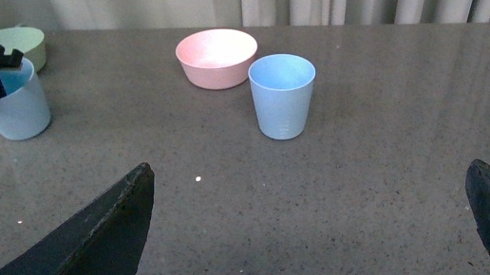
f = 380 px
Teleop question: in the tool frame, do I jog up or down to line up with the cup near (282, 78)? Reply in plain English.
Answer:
Move the gripper down.
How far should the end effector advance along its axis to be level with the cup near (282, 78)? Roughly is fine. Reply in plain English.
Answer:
The cup near (282, 78): 34 cm.
